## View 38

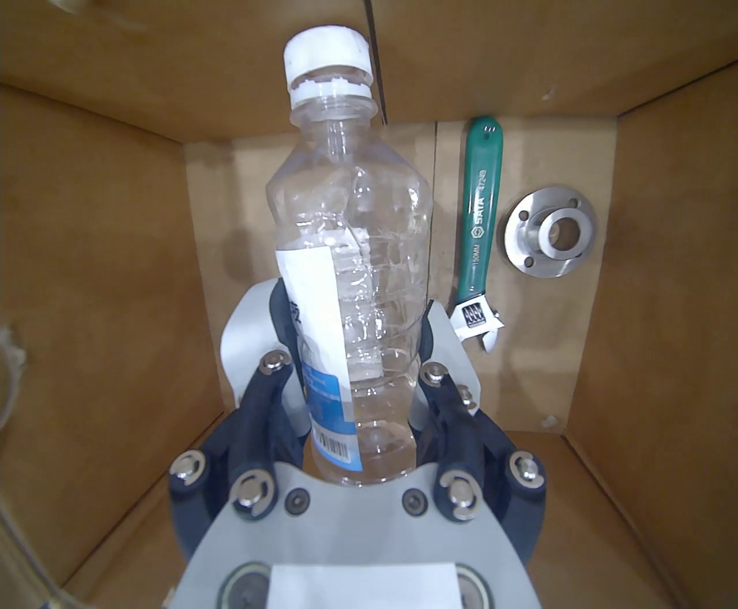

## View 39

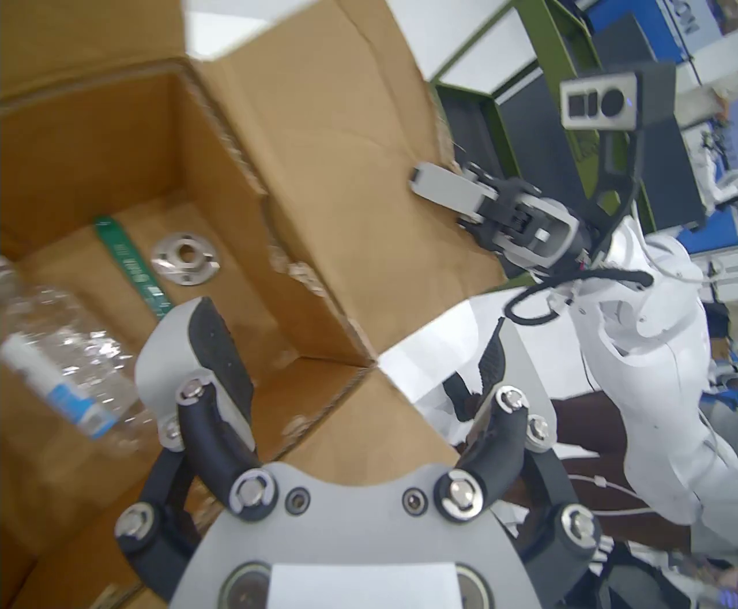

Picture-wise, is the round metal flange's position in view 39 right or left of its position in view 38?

left

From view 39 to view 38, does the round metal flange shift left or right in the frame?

right

